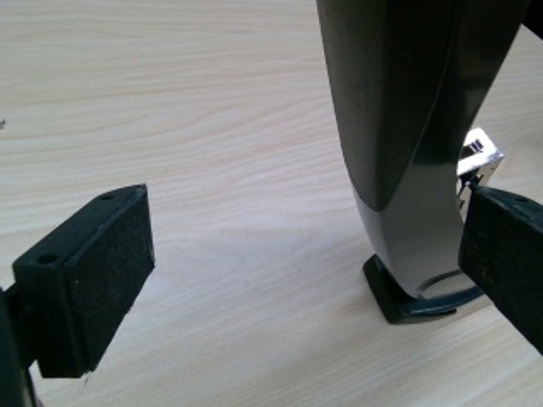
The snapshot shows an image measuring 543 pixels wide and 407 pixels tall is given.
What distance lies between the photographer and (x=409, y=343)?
227 mm

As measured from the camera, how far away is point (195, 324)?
0.691 ft

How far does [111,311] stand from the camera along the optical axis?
0.265ft

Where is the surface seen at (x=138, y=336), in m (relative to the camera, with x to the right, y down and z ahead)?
(-0.072, 0.072, 0.201)

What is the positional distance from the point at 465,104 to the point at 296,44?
0.371m

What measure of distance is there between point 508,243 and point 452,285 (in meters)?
0.117

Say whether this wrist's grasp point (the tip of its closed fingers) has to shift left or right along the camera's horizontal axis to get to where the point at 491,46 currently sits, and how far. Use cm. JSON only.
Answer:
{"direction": "right", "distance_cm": 1.7}

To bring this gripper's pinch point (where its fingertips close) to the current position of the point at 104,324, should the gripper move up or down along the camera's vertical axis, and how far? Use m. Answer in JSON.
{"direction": "down", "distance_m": 0.023}

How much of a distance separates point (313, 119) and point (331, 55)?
263 millimetres

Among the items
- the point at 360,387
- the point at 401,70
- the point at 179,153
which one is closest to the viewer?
the point at 401,70

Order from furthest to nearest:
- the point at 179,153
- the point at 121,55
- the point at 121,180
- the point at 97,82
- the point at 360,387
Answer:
the point at 121,55
the point at 97,82
the point at 179,153
the point at 121,180
the point at 360,387

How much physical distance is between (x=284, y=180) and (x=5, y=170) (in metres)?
0.188

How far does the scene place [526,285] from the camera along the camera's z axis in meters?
0.078

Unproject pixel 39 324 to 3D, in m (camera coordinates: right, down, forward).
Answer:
(-0.042, 0.022, 0.068)

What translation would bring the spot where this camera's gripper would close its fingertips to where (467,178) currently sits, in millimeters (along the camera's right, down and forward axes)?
(50, -10, 5)

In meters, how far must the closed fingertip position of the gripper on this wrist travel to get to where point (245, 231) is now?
0.145

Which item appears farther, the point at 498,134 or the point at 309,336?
the point at 498,134

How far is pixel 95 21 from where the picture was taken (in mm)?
353

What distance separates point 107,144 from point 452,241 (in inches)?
9.51

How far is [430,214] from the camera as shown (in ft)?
0.300

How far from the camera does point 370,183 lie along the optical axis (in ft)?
0.310

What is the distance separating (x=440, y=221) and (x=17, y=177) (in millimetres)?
257

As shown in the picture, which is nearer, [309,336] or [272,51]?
[309,336]

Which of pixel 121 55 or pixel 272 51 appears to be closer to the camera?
pixel 121 55

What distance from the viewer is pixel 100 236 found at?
76mm

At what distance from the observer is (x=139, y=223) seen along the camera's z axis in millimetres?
94

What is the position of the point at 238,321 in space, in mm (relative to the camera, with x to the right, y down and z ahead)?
(-19, 69, 216)
